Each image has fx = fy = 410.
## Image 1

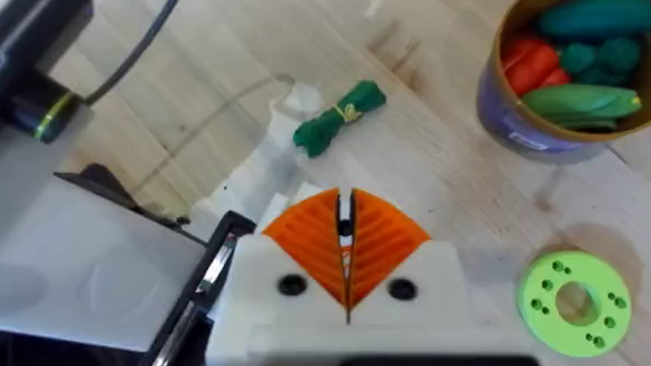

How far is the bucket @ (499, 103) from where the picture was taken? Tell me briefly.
Roughly 13.0 inches.
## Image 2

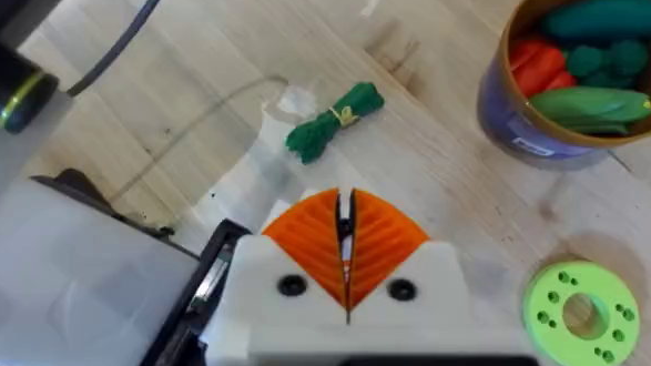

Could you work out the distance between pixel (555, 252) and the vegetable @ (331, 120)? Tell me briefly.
Roughly 9.3 inches in a straight line.
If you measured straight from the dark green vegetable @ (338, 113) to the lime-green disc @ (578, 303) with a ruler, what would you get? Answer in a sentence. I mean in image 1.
It's about 11.1 inches.
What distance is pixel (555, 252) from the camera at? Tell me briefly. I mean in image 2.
14.2 inches, roughly.
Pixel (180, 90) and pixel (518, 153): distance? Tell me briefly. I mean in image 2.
Looks like 13.3 inches.
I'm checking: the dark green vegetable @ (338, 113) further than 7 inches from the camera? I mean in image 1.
yes
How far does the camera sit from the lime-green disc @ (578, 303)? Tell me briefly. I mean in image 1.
Around 14.2 inches.
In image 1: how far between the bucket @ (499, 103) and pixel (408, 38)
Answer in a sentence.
That's roughly 5.5 inches.
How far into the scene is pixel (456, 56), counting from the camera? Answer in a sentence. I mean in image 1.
It's about 16.3 inches away.
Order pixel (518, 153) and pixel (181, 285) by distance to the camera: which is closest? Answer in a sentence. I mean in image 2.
The nearer one is pixel (181, 285).
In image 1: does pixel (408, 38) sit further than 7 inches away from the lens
yes
